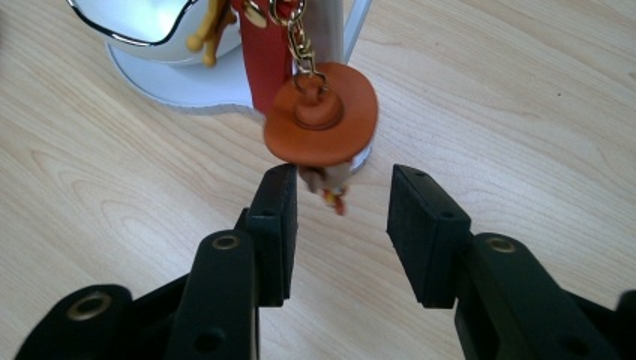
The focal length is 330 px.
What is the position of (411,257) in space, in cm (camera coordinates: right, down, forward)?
(2.6, 2.1, 8.8)

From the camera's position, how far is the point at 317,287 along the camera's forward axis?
0.23 meters

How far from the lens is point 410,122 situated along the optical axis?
0.24 m

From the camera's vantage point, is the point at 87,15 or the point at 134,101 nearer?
the point at 87,15

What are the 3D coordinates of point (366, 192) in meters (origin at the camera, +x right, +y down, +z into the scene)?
(0.035, 0.009, 0.234)

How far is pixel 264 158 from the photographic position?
0.24m

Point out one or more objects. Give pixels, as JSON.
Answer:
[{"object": "orange hat-shaped charm", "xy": [321, 113]}, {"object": "red strap", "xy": [267, 60]}]

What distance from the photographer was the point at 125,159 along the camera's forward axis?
0.824 ft

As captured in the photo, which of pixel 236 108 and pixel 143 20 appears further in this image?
pixel 236 108

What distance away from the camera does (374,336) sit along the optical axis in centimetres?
21.7

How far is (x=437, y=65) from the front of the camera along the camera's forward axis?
24.7 cm

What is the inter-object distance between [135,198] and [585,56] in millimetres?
353

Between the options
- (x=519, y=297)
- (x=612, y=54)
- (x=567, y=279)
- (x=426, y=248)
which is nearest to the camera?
(x=519, y=297)

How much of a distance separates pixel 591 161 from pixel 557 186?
0.03m

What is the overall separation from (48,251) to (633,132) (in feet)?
1.42

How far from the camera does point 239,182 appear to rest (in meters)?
0.24

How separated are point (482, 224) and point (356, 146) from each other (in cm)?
15.6

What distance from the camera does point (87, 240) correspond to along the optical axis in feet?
0.80
